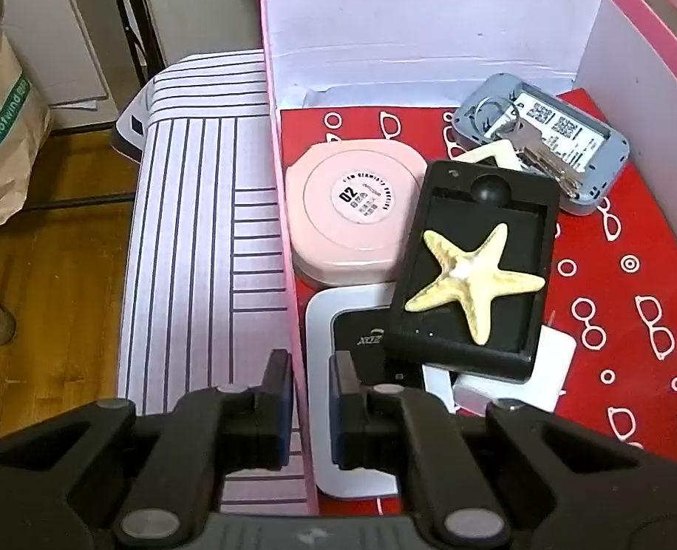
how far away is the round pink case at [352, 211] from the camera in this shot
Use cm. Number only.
25.9
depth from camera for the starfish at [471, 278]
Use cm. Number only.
21.6
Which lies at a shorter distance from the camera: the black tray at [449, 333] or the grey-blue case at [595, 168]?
black tray
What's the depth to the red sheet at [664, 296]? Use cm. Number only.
24.7
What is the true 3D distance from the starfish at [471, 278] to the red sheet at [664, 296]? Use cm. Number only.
11.8
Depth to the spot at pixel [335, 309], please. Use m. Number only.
0.252
